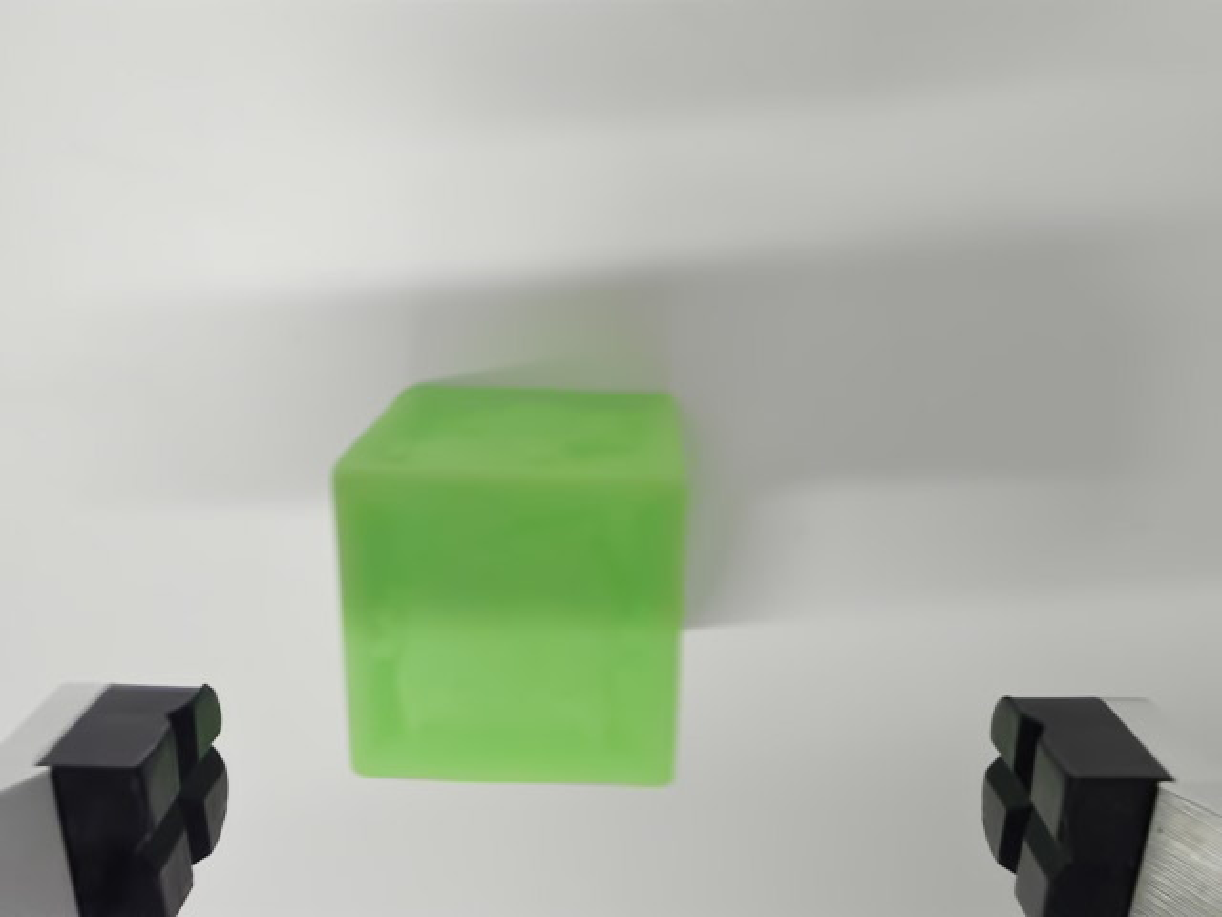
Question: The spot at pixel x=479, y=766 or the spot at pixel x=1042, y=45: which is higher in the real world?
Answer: the spot at pixel x=479, y=766

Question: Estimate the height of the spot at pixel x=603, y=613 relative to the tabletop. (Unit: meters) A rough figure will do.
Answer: ~0.05 m

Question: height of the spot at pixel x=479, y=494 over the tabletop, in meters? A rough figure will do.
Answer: ~0.05 m

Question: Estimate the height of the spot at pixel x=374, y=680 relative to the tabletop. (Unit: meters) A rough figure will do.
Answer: ~0.05 m

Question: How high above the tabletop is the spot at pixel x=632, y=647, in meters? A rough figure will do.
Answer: ~0.05 m

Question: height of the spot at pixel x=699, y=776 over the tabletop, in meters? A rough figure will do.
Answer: ~0.00 m

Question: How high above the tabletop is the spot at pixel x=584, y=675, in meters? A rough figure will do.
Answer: ~0.05 m

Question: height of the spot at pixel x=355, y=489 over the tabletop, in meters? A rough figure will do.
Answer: ~0.05 m

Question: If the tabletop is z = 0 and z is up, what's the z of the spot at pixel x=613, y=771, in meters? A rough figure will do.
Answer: ~0.05 m

